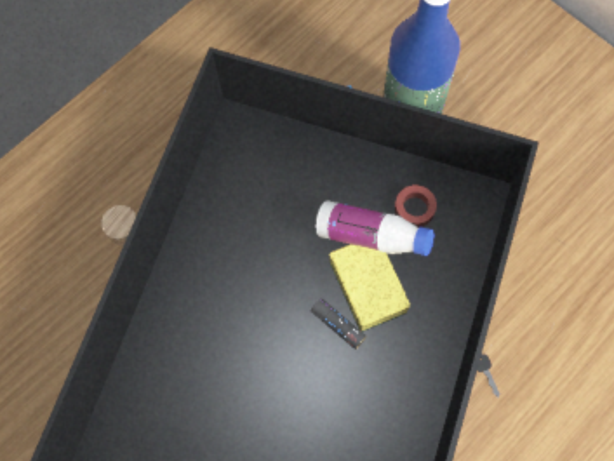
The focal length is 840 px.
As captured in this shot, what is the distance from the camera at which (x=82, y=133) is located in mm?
1097

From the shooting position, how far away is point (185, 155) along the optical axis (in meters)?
1.018

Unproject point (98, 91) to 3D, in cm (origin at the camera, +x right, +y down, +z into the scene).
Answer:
(-28.0, -18.7, 111.6)

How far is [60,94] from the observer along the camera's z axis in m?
1.964

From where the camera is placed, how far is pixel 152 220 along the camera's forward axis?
0.970 metres

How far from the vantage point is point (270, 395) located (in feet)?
3.217

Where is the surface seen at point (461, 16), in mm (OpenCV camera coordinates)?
(211, -292, 1140)

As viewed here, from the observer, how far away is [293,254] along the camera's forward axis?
103.4cm

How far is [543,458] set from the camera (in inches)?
37.62

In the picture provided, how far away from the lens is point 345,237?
976mm

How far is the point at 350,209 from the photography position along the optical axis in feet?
3.209

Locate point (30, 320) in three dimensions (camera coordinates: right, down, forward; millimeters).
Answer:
(-336, 110, 1018)
